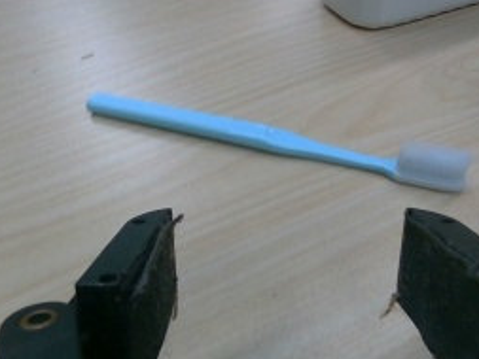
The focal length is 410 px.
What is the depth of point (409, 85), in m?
0.23
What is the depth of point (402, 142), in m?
0.20
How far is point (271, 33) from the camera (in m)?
0.28
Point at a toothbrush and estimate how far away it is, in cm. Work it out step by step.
Position in the image: (271, 138)
Edge pixels: (91, 112), (467, 173)
Apparent size = √((467 - 91)² + (173 - 112)²) = 381 px
Real size ≈ 18.4 cm
Distance from the camera = focal length · real size / apparent size = 410 · 18.4 / 381 = 19.8 cm
